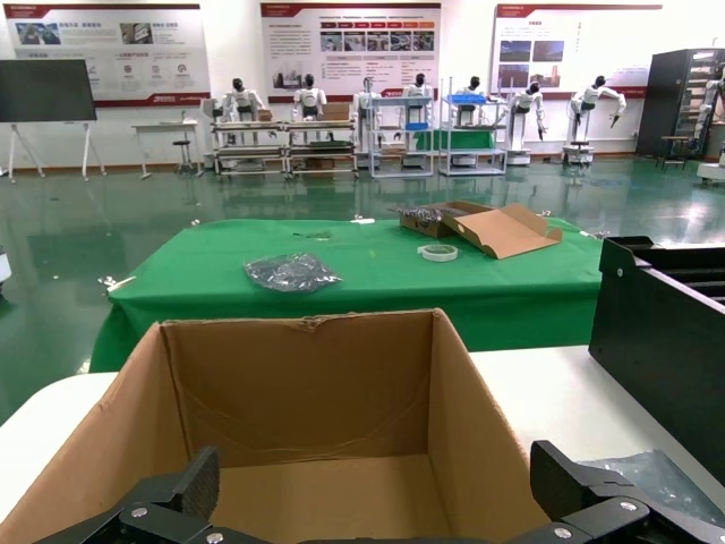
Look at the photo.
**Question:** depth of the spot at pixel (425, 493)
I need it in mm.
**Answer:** 388 mm

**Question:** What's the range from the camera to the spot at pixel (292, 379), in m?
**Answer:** 0.391 m

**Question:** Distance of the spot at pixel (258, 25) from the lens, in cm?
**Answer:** 661.8 cm

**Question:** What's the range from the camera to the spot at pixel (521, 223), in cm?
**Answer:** 122.9 cm

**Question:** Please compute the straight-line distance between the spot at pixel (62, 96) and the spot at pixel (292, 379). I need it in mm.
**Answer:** 6999 mm

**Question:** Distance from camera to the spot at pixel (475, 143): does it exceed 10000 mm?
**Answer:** nope

